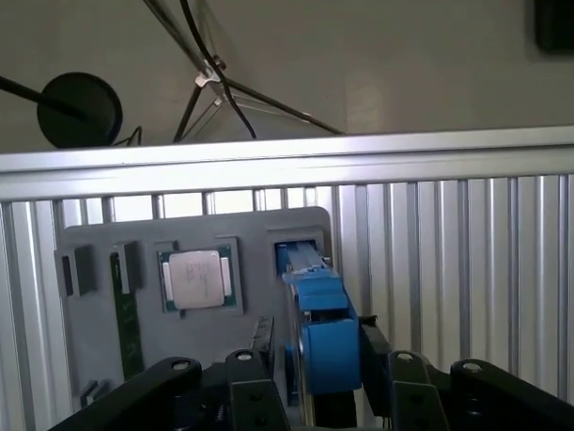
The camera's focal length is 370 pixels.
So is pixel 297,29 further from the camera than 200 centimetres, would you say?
no
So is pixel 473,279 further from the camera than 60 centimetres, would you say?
no
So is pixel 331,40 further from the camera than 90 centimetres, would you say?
yes
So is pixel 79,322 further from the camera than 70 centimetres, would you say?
no
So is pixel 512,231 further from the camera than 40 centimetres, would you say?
no
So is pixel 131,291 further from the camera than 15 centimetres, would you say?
yes
